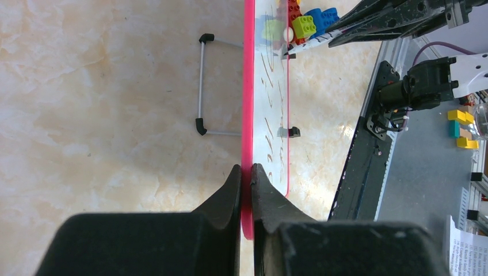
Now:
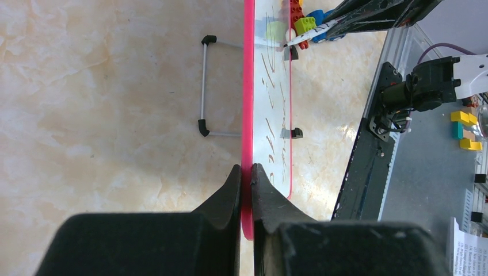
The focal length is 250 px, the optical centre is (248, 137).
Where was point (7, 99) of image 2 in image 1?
[2, 97]
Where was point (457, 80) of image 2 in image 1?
[454, 82]
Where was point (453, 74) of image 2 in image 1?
[450, 75]
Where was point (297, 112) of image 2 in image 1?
[294, 111]
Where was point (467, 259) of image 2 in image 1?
[463, 257]
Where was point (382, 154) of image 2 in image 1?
[379, 153]
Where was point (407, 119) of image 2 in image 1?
[404, 118]
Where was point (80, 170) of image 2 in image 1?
[77, 169]
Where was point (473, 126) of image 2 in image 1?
[470, 125]
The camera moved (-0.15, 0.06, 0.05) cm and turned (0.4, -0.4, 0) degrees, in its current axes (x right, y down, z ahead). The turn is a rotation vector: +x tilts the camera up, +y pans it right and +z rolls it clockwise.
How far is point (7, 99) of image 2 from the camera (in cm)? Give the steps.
In image 1: (2, 97)
Lens distortion: small
Corrected for the turn = (2, 97) rotated by (-0.4, 0.4, 0) degrees = (6, 99)
Shift in x = 6 - 7 = -1 px, too small to triangulate
Estimated depth ≈ 26.4 cm
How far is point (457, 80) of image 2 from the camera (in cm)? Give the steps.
In image 1: (454, 82)
Lens distortion: small
Corrected for the turn = (454, 82) rotated by (-0.4, 0.4, 0) degrees = (457, 84)
Shift in y = 84 - 80 = 4 px, too small to triangulate
Estimated depth ≈ 43.6 cm
